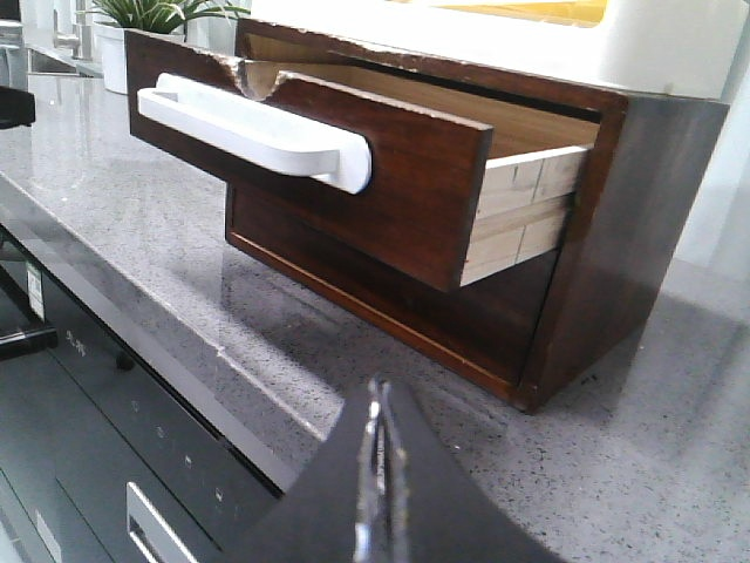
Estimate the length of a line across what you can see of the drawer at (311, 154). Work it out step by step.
True size: about 27.3 cm
Edges: (140, 113), (565, 217)
Size in the image = sqrt((565 - 140)^2 + (217 - 113)^2) = 438 px
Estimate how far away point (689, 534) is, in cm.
30.9
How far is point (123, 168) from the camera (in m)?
0.76
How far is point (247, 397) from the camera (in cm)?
38.6
